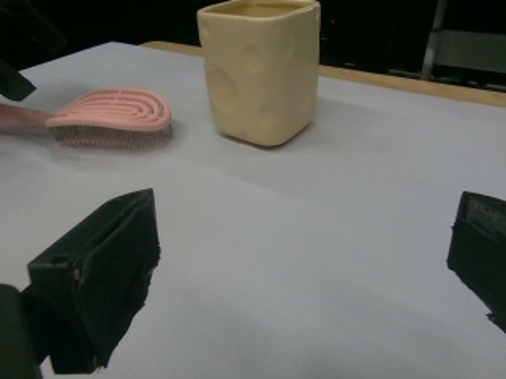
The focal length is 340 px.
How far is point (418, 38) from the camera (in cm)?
150.6
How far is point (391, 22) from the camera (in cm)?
150.6
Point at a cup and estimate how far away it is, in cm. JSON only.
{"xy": [261, 67], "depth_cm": 26.0}
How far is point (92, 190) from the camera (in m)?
0.276
